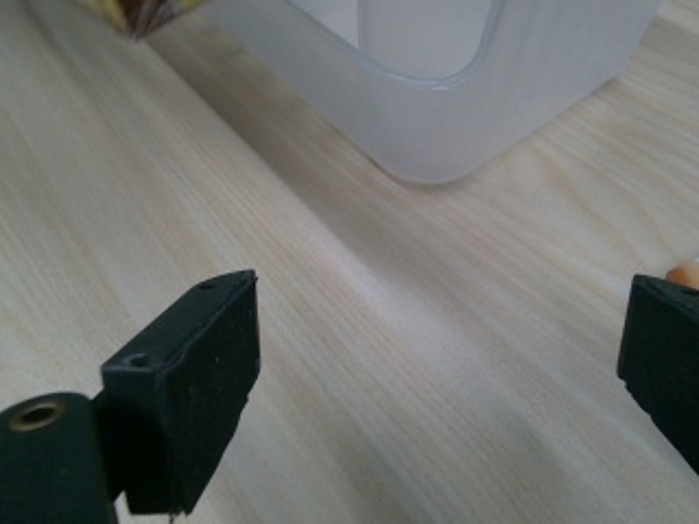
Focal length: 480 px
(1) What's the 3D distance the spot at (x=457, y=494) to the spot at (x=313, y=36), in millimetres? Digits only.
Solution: 141
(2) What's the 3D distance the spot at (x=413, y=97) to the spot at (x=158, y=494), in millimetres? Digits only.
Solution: 109
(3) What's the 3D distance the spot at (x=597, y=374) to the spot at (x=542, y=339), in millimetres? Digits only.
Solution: 17
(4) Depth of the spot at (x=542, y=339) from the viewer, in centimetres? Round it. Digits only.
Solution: 14
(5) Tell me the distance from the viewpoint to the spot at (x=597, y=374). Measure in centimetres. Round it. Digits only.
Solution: 13
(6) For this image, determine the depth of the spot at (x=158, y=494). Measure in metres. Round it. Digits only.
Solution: 0.07
